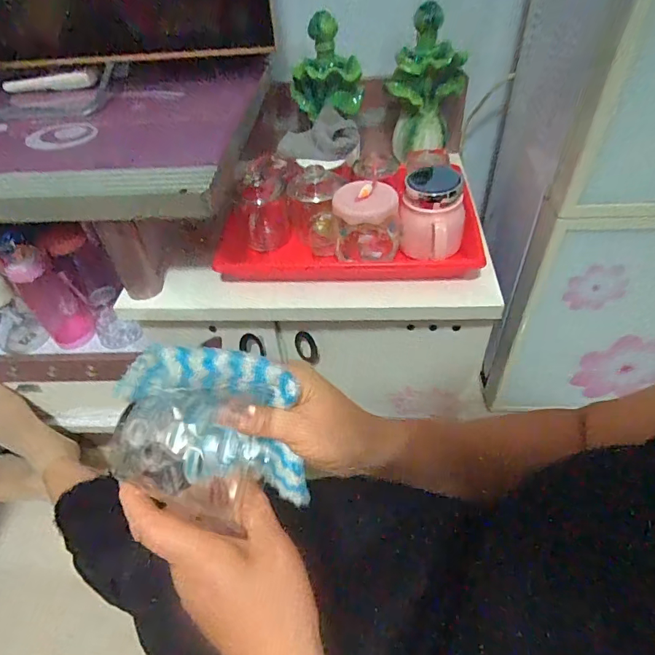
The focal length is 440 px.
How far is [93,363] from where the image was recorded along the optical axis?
77.7cm

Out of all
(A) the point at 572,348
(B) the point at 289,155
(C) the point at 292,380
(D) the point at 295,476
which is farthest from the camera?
(A) the point at 572,348

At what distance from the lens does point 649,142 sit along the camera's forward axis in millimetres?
519

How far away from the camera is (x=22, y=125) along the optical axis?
808 millimetres

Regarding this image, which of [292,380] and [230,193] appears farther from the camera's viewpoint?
[230,193]

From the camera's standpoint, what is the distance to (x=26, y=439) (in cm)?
84.8

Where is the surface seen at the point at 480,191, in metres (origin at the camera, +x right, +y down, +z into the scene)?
(0.320, -0.285, 0.927)

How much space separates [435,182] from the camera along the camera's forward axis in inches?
24.37

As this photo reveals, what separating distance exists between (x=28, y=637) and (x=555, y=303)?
1056mm

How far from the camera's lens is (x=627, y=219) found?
582 millimetres

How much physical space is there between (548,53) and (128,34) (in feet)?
2.230

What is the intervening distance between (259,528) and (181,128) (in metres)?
0.778

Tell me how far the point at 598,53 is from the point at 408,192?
504mm

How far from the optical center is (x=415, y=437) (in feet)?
1.003

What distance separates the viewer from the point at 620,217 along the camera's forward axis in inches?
22.89

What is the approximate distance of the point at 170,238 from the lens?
0.597 metres

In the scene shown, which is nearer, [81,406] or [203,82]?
[203,82]

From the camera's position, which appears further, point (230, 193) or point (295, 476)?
point (230, 193)

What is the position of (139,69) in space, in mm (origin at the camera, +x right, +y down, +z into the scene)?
(-302, -414, 711)

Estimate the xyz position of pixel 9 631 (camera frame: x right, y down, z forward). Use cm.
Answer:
(-54.8, 52.4, 76.3)

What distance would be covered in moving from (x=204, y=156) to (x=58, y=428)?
60.8 centimetres

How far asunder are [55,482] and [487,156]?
995mm

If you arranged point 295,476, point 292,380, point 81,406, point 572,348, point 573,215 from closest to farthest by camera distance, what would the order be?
point 292,380
point 295,476
point 573,215
point 572,348
point 81,406
